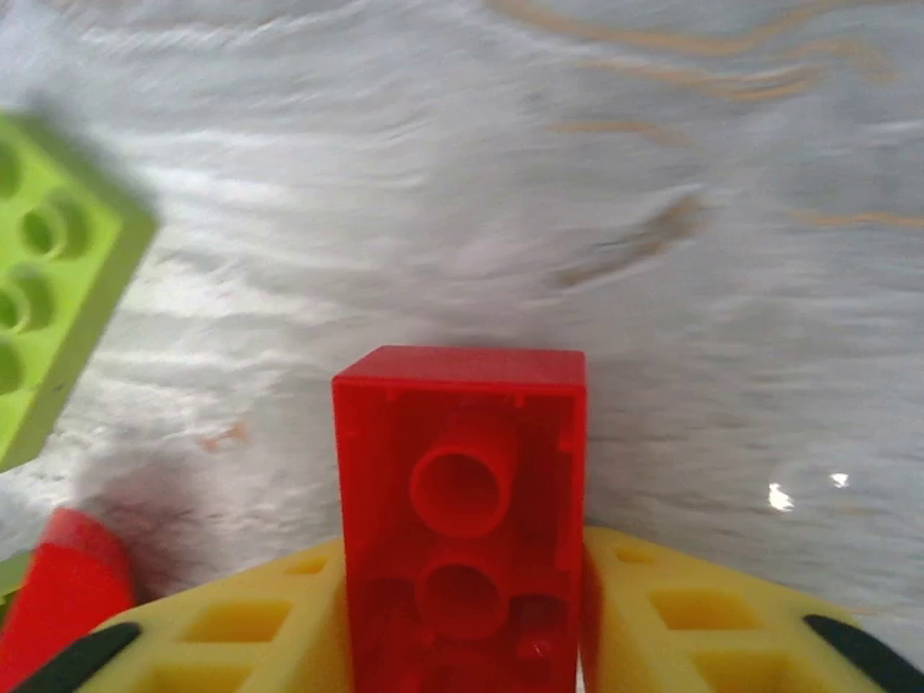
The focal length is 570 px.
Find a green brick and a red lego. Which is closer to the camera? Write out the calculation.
Green brick: at (75, 237), depth: about 9.2 cm
Red lego: at (464, 441), depth: about 7.1 cm
Comparison: 7.1 < 9.2
Closer: red lego
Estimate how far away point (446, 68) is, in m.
0.083
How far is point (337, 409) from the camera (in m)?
0.073
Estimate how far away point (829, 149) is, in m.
0.074
